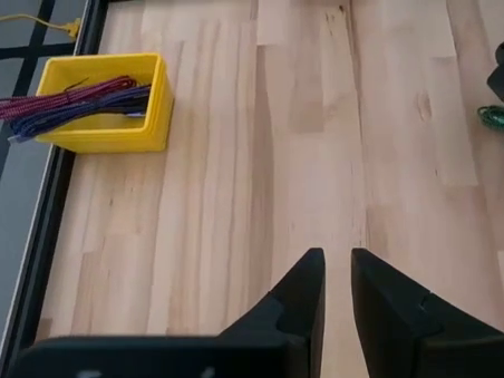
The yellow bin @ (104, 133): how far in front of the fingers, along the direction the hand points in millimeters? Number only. 322
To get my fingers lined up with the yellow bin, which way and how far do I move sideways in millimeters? left by 246
